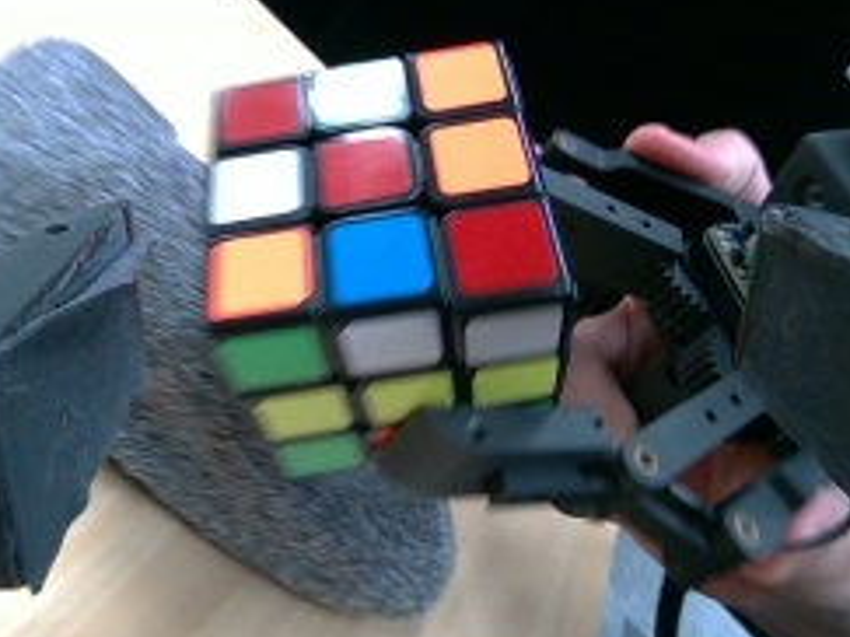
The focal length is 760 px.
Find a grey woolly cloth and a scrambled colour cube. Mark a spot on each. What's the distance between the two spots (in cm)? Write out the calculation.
Grey woolly cloth: pixel (26, 162), depth ≈ 19.9 cm
Scrambled colour cube: pixel (386, 246), depth ≈ 12.5 cm
Gap across the image ≈ 9.5 cm
Depth gap = 19.9 − 12.5 = 7.4 cm
Straight-line distance = √(gap across the image² + depth gap²) = √(9.5² + 7.4²) = 12.0 cm
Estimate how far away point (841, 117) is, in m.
1.102
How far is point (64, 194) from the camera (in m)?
0.195
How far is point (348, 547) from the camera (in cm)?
21.1
